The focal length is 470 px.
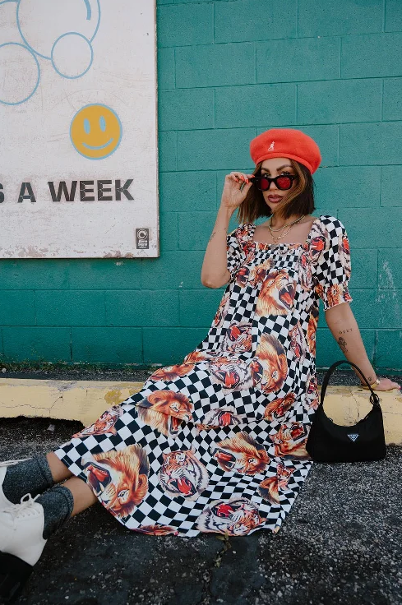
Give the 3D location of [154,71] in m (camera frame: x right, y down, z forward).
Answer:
(-0.33, -1.65, 3.40)

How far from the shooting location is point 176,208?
139 inches

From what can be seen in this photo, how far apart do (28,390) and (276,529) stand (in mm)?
1625

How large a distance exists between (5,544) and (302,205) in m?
1.75

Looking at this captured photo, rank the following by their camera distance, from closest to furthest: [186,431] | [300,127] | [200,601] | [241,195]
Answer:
1. [200,601]
2. [186,431]
3. [241,195]
4. [300,127]

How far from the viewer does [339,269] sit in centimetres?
208

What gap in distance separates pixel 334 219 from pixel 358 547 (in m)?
1.33

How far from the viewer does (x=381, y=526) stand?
1703mm

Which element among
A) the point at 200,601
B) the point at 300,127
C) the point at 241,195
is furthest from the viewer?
the point at 300,127

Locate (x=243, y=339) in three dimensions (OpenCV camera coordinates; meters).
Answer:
(0.19, 0.16, 2.04)

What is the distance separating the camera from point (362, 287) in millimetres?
3428

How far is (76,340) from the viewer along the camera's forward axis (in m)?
3.74

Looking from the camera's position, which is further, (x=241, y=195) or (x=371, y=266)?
(x=371, y=266)

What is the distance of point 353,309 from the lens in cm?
343

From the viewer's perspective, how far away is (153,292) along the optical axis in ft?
11.9

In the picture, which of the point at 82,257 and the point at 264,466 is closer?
the point at 264,466

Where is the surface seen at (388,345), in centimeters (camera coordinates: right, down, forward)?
(138, 32, 346)

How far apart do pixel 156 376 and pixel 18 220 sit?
238 cm

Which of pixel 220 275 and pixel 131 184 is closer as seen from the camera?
pixel 220 275

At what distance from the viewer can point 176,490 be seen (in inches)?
67.1

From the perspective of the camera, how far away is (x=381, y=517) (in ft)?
5.78

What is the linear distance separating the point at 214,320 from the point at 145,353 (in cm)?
155

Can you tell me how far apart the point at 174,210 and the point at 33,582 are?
263 cm
